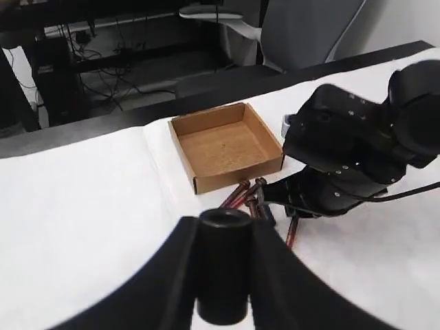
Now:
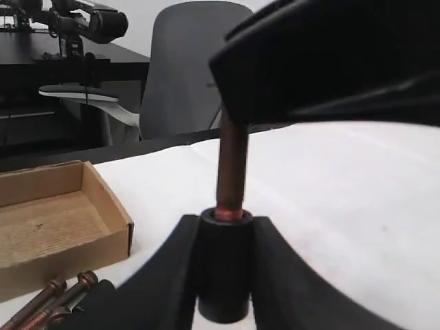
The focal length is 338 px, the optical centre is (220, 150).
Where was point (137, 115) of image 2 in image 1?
[259, 30]
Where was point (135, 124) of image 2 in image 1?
[256, 38]
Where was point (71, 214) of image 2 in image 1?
[240, 139]
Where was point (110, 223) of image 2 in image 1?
[267, 147]
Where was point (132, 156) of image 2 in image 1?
[271, 91]
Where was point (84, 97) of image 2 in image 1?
[215, 16]
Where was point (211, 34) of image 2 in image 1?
out of view
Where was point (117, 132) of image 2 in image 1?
[234, 38]
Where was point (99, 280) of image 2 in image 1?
[265, 182]
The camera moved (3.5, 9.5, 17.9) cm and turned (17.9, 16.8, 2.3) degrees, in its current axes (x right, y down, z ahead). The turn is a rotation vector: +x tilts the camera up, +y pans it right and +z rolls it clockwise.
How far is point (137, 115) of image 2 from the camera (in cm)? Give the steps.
In image 1: (259, 30)
Lens distortion: small
Corrected for the turn = (259, 30) rotated by (-17.9, -16.8, -2.3) degrees = (156, 141)
Parallax in y = 141 - 115 = 26 px
Pixels from centre = 141 - 150 = -9 px
Depth = (focal length * move down - pixels from centre * move ahead) / parallax = (338 * 9.5 - (-9) * 17.9) / 26 = (3211 - (-161.1)) / 26 = 3372.1 / 26 = 129.7 cm
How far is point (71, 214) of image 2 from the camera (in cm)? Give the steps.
In image 1: (240, 139)
Lens distortion: small
Corrected for the turn = (240, 139) rotated by (-17.9, -16.8, -2.3) degrees = (139, 250)
Parallax in x = 139 - 71 = 68 px
Pixels from centre = 139 - 220 = -81 px
Depth = (focal length * move right - pixels from centre * move ahead) / parallax = (338 * 3.5 - (-81) * 17.9) / 68 = (1183 - (-1449.9)) / 68 = 2632.9 / 68 = 38.7 cm
